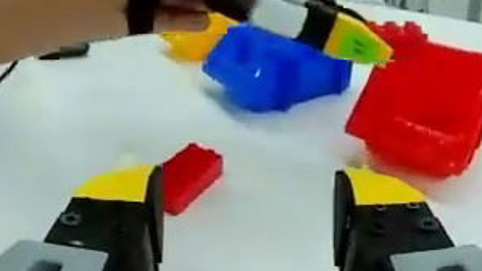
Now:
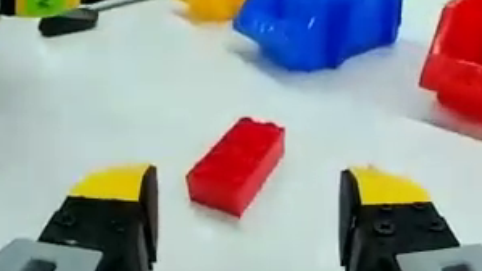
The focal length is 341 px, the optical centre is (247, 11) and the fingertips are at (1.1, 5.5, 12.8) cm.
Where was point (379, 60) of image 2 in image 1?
[326, 106]
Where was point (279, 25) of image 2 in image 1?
[238, 69]
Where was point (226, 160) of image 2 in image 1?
[172, 174]
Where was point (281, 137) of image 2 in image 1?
[218, 163]
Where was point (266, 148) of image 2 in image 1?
[204, 169]
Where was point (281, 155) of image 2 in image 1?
[218, 176]
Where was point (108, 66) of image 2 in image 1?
[95, 90]
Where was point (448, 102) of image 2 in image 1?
[372, 149]
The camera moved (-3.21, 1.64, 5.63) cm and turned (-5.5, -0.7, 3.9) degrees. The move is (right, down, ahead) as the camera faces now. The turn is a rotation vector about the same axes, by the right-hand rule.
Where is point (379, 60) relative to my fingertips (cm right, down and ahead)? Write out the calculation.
Same point in image 1: (326, 106)
Lens distortion: too large to triangulate
Estimated depth ≈ 32.8 cm
Right of the camera ≈ 13.5 cm
Down from the camera ≈ 5.1 cm
From the fingertips = (right, down, depth) − fingertips = (13.5, 5.1, 32.8) − (1.1, 5.5, 12.8) = (12.4, -0.4, 20.0) cm
If I closed now, would that point be between the fingertips? no
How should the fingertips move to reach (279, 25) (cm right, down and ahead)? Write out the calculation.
Same point in image 1: (238, 69)
Lens distortion: small
Corrected for the turn = (238, 69) rotated by (5.5, 0.7, -3.9) degrees = (245, 36)
Disparity in x = 245 − 279 = -34 px
Pixels from centre = 245 − 247 = -2 px
Depth = (focal length × move right − pixels from centre × move ahead) ÷ disparity = (341 × (-3.21) − (-2) × 5.63) ÷ (-34) = (-1094.61 − (-11.26)) ÷ (-34) = -1083.35 ÷ (-34) = 31.9 cm
Right of the camera = (x − centre x) × depth ÷ focal length = (279 − 247) × 31.9 ÷ 341 = 3.0 cm
Down from the camera = (y − centre y) × depth ÷ focal length = (25 − 11) × 31.9 ÷ 341 = 1.3 cm
From the fingertips = (right, down, depth) − fingertips = (3.0, 1.3, 31.9) − (1.1, 5.5, 12.8) = (1.9, -4.2, 19.1) cm
If I closed now, would that point be between the fingertips? no
